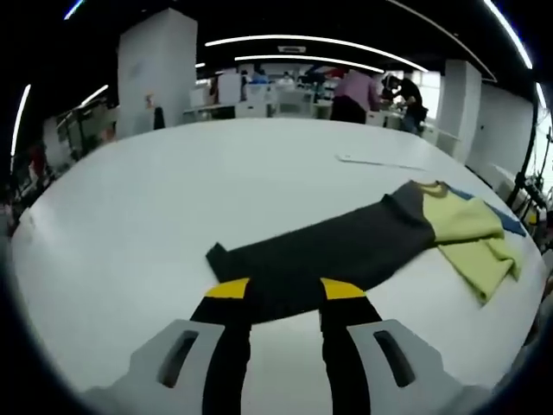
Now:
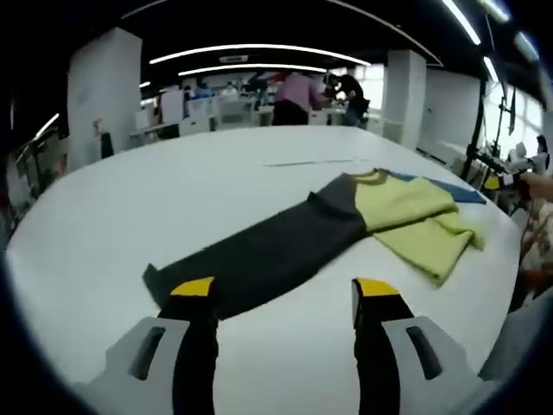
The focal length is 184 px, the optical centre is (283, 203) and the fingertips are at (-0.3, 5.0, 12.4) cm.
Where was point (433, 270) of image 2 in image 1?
[482, 289]
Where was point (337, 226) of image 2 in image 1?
[408, 233]
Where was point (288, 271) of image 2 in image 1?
[366, 270]
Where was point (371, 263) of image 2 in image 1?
[434, 273]
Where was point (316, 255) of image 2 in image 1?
[391, 258]
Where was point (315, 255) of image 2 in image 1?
[390, 258]
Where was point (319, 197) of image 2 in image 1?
[394, 200]
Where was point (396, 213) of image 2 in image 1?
[458, 229]
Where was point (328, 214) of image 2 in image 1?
[401, 219]
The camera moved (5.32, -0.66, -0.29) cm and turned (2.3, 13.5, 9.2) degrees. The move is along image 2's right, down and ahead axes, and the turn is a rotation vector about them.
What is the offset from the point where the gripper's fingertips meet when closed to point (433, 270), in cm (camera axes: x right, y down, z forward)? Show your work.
Match in image 1: (482, 289)
Lens distortion: too large to triangulate
Depth: about 17.5 cm
Right of the camera: about 20.5 cm
Down from the camera: about 9.1 cm
Offset = (right, down, depth) - fingertips = (20.5, 9.1, 17.5) - (-0.3, 5.0, 12.4) = (20.8, 4.1, 5.1) cm
Is that point where the fingertips would close? no
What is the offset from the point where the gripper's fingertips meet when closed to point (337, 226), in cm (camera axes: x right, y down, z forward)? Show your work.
Match in image 1: (408, 233)
Lens distortion: too large to triangulate
Depth: about 24.6 cm
Right of the camera: about 7.5 cm
Down from the camera: about 3.3 cm
Offset = (right, down, depth) - fingertips = (7.5, 3.3, 24.6) - (-0.3, 5.0, 12.4) = (7.8, -1.7, 12.2) cm
Is that point where the fingertips would close? no
